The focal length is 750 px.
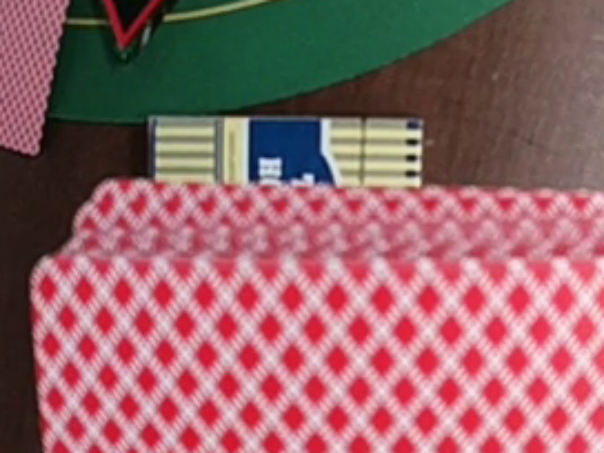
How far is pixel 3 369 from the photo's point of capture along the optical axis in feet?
0.94

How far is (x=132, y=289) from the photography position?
0.215ft

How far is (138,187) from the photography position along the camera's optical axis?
0.259 feet

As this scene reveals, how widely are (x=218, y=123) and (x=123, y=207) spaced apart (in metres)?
0.17

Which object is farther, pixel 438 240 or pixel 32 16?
pixel 32 16

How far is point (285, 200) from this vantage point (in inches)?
2.97

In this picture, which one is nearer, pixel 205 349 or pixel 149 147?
pixel 205 349

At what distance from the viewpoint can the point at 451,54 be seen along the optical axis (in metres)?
0.25

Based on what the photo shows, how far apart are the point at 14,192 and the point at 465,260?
24.8 cm

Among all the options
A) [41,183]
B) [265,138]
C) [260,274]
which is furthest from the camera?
[41,183]

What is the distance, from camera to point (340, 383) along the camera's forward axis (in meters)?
0.06

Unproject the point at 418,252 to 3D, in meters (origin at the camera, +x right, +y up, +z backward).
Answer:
(0.010, -0.002, -0.064)

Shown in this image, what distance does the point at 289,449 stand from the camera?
0.07m

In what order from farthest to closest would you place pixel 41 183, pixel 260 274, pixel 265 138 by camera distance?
pixel 41 183 > pixel 265 138 > pixel 260 274

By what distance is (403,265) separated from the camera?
0.202 feet

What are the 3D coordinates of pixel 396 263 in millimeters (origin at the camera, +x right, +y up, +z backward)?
(8, -3, -62)

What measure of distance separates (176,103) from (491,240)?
8.23 inches

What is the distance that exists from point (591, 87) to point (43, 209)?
8.18 inches

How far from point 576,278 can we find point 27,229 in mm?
252

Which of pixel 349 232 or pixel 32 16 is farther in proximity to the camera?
pixel 32 16

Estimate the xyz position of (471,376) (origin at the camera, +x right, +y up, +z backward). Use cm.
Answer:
(1.4, -1.3, -6.2)

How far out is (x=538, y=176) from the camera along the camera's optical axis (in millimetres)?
254

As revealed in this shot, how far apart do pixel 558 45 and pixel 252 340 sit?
0.717 ft
